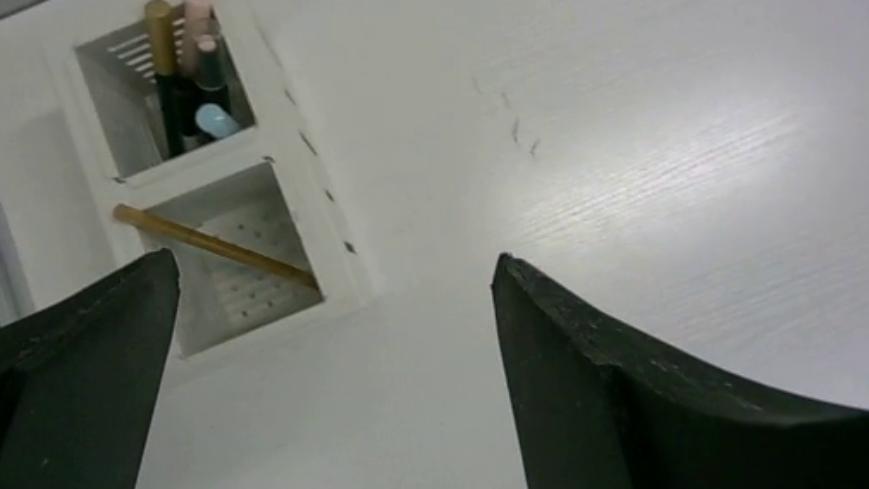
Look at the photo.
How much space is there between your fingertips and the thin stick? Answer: roughly 203mm
